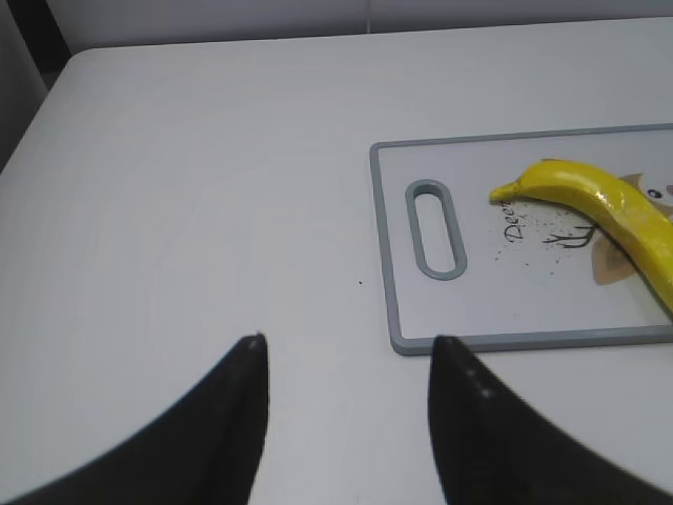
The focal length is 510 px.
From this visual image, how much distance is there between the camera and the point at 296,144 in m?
0.524

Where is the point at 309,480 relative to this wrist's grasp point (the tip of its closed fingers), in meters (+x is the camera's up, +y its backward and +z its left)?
(-0.118, -0.200, 0.020)

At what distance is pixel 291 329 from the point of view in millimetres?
388

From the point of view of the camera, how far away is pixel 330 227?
1.476ft

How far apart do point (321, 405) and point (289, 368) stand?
0.036 m

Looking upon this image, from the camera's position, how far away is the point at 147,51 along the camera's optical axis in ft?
2.165

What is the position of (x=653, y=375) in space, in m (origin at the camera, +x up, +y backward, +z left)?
(-0.093, -0.348, -0.210)

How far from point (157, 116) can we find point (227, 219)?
7.32 inches

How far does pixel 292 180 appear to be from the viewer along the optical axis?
0.491 meters

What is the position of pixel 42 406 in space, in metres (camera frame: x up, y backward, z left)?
(-0.118, -0.361, 0.206)

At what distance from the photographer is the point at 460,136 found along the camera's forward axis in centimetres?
51.5

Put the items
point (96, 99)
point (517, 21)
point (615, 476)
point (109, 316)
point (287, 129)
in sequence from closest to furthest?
point (615, 476) < point (109, 316) < point (287, 129) < point (96, 99) < point (517, 21)

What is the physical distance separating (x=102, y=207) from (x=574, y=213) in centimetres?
42.1

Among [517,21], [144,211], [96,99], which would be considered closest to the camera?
[144,211]

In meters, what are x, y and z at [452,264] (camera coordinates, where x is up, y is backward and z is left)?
(-0.023, -0.413, -0.091)

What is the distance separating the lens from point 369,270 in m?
0.418

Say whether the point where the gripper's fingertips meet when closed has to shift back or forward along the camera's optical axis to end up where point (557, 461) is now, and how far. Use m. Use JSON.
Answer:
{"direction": "back", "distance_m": 0.048}

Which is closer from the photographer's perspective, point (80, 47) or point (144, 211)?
point (144, 211)

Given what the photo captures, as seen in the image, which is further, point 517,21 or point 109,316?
point 517,21

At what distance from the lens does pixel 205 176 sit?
1.650 ft

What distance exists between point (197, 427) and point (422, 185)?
1.314 ft

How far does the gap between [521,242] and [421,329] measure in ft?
0.384

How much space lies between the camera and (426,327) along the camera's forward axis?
37.7cm

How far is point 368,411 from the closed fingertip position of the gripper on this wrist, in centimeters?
24.0

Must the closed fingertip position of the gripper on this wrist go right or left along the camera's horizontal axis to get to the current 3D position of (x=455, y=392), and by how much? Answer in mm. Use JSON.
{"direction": "right", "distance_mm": 22}

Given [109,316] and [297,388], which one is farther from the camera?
[109,316]

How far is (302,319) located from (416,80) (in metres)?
0.324
